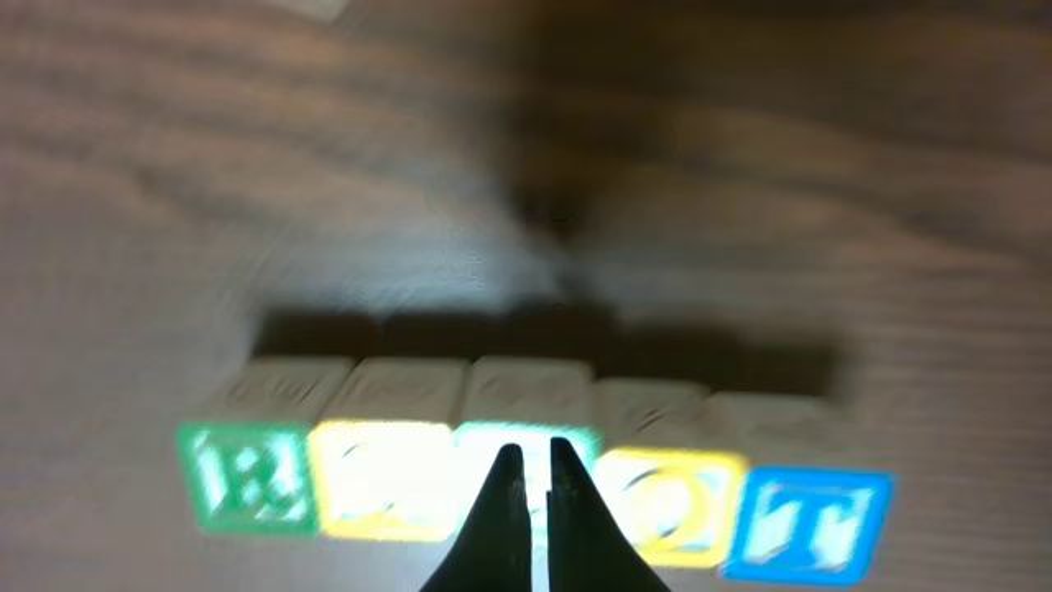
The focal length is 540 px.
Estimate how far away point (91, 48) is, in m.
0.119
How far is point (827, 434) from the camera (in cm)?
12.2
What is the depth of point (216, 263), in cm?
13.4
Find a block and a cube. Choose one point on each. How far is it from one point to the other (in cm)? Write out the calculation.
Block: at (242, 436), depth ≈ 11.3 cm
Cube: at (382, 438), depth ≈ 11.2 cm
Offset across the image ≈ 3.0 cm
Depth offset = 11.3 - 11.2 = 0.1 cm
Straight-line distance = √(offset across the image² + depth offset²) = √(3.0² + 0.1²) = 3.0 cm
